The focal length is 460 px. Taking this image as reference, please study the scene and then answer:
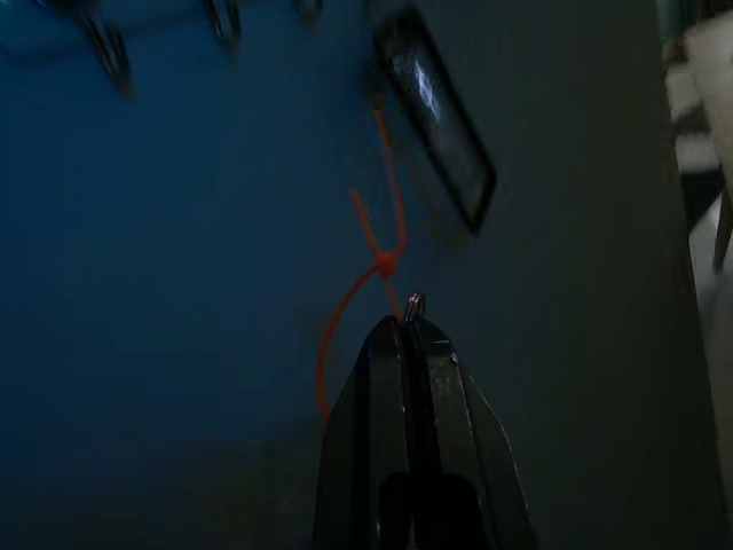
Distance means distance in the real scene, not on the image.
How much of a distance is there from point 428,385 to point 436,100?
17.2 cm

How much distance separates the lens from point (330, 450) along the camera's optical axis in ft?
0.247

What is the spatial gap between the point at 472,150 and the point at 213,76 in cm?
13.2

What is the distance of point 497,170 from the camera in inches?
10.47

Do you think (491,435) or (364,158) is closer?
(491,435)

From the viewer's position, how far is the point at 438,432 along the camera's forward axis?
7.2 centimetres

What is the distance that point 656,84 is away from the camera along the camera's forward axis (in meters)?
0.420

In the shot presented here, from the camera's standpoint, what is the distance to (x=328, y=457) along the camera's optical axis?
2.93 inches

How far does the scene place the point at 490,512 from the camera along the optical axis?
0.208 ft

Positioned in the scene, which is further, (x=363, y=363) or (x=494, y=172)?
(x=494, y=172)

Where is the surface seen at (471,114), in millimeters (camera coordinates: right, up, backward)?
(57, 88, -249)

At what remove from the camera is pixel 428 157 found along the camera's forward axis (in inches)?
8.60

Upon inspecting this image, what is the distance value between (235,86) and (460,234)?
13.5cm

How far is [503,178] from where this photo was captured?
10.62 inches

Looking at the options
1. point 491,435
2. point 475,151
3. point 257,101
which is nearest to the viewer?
point 491,435

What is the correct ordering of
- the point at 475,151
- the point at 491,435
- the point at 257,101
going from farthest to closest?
the point at 475,151 > the point at 257,101 > the point at 491,435

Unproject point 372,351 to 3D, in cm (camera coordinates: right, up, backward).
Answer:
(0.1, -1.5, -8.9)

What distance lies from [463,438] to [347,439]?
0.019 meters

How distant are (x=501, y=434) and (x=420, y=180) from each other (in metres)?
0.169

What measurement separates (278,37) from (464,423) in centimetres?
16.7

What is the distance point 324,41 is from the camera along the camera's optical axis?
193 mm

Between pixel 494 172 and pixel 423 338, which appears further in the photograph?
pixel 494 172

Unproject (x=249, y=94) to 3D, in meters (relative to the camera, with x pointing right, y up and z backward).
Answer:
(-0.044, 0.068, -0.171)
